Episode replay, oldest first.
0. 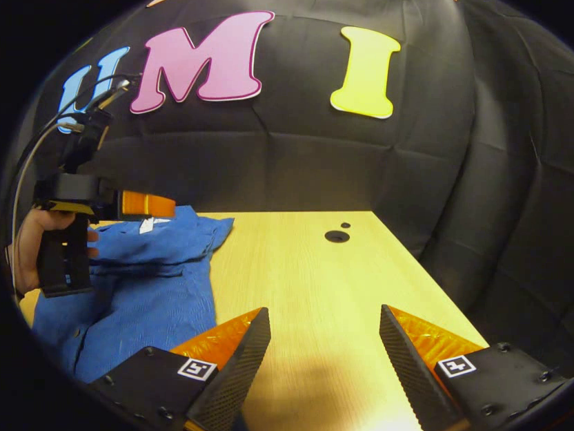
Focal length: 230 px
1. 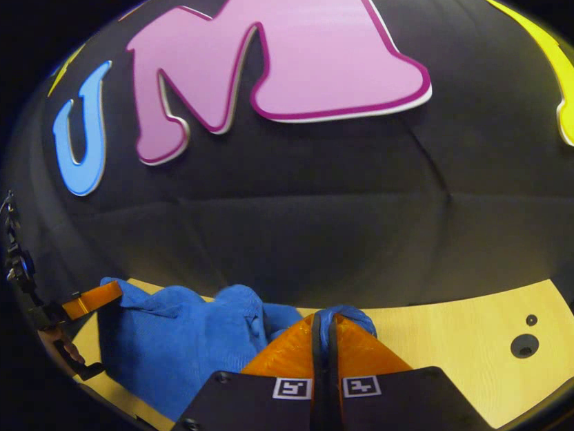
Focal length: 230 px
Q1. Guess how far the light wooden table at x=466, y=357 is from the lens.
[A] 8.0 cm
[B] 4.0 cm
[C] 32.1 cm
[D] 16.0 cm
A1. D

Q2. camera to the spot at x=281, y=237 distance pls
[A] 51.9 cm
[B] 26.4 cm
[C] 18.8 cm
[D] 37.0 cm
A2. B

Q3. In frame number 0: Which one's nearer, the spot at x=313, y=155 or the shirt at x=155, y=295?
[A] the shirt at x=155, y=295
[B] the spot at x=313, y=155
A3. A

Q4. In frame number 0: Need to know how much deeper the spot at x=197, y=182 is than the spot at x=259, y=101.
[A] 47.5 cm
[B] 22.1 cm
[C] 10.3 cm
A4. C

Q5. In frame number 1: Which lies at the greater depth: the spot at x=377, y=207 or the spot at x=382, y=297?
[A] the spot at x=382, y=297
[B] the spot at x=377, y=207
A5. A

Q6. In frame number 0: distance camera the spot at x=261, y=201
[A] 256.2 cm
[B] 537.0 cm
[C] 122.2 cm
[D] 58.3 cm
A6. D

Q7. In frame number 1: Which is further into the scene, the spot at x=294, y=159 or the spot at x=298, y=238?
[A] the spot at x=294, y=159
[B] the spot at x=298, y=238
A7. B

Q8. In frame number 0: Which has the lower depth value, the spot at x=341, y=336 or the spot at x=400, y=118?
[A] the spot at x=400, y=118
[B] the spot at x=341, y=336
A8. B

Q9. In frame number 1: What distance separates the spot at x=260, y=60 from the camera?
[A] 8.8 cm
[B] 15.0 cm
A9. B

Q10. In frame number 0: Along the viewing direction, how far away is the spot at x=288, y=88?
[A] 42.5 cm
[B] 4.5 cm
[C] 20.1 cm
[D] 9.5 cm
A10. A

